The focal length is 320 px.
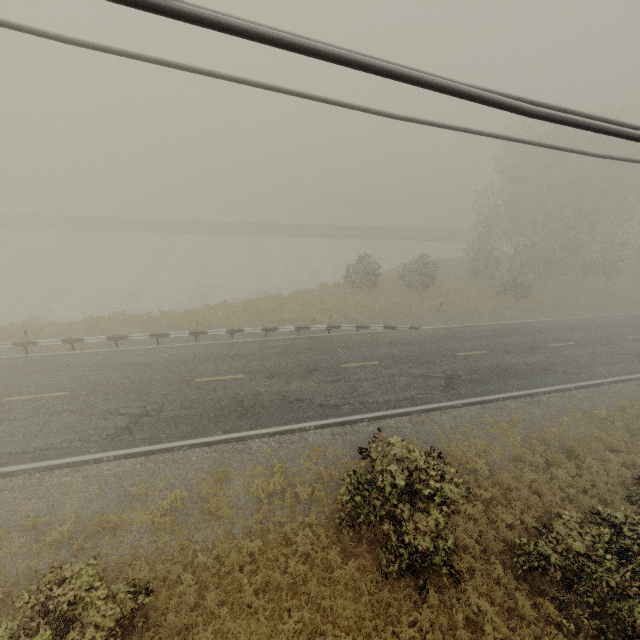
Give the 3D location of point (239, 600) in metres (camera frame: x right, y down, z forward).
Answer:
(-2.03, 7.09, 8.09)

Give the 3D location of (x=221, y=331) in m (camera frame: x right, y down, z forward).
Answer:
(-5.65, 0.66, 18.34)

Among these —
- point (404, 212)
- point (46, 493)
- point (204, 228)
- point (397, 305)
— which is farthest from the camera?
point (404, 212)

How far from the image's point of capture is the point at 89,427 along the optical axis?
12344mm

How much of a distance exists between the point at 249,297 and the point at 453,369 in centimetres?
1603

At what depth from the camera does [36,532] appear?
919 cm

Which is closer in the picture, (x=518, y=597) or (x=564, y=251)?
(x=518, y=597)

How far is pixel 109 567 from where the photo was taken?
28.4 feet

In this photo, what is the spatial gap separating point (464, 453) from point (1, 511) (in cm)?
1569

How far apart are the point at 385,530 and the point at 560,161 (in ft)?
110

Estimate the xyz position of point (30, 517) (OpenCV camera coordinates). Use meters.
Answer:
(-8.27, 5.64, 9.14)

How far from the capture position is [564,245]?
2975cm

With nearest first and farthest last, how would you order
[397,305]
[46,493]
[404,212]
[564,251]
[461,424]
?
[46,493]
[461,424]
[397,305]
[564,251]
[404,212]

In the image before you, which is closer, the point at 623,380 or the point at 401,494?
the point at 401,494

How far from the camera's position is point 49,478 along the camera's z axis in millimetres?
10617

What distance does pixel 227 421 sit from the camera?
43.4 feet

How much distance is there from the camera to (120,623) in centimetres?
714
